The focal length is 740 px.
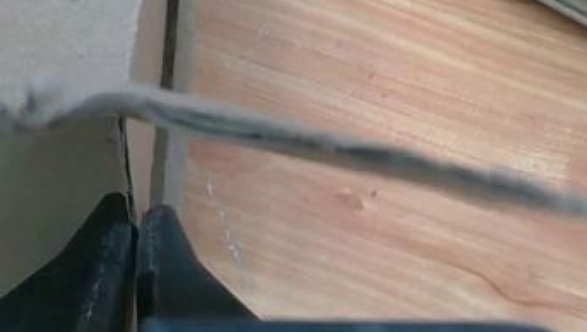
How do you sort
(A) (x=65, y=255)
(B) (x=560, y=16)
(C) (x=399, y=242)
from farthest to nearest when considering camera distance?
(B) (x=560, y=16) > (C) (x=399, y=242) > (A) (x=65, y=255)

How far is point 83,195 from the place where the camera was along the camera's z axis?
213mm

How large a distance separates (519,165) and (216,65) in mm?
109

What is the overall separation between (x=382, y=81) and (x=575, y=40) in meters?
0.07

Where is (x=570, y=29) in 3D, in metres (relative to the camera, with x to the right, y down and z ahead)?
(0.098, -0.050, 0.282)

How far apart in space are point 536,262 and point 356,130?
0.07 metres

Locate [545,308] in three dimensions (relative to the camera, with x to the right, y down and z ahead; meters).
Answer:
(0.079, 0.046, 0.256)

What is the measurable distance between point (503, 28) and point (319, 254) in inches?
4.23

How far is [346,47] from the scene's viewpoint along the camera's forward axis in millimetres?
269

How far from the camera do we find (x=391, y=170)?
0.849ft

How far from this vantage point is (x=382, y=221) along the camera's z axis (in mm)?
255

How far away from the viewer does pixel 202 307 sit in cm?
8.9

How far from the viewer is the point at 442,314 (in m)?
0.25

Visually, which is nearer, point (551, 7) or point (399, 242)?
point (399, 242)

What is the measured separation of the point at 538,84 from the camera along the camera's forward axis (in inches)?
10.82

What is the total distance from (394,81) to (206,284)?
18.2cm

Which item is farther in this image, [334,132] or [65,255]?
[334,132]

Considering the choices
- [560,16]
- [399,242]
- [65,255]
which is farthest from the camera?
[560,16]

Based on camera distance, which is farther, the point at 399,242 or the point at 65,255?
the point at 399,242

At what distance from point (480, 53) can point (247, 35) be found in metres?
0.08

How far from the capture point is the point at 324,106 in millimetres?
262

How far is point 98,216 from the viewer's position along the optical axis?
0.413ft

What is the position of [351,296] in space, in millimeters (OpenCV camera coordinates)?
(18, 42, 248)
